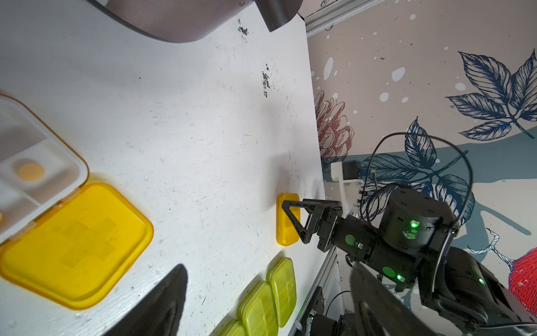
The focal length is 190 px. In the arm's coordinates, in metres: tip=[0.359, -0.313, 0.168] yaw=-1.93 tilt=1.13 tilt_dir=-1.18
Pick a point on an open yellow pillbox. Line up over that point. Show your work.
Open yellow pillbox: pixel (75, 244)
Where the gripper would land: (134, 240)
Offset right in the picture ≈ -0.039 m
Offset up in the picture ≈ 0.004 m
Picture right, in the arm's axes = (cos(yaw), sin(yaw)) = (cos(-1.93), sin(-1.93)) = (-0.352, -0.936)
Picture up, in the arm's axes = (-sin(yaw), cos(yaw)) = (0.936, -0.352)
Move = offset right * picture right + offset up * picture up = -0.039 * (-0.352, -0.936) + 0.004 * (0.936, -0.352) = (0.017, 0.035) m
Target = tip + move = (0.359, -0.313) + (0.017, 0.035) = (0.376, -0.278) m
Distance to move = sqrt(0.017^2 + 0.035^2) = 0.039 m
Lined up already (within 0.02 m)? 0.039 >= 0.02, so no
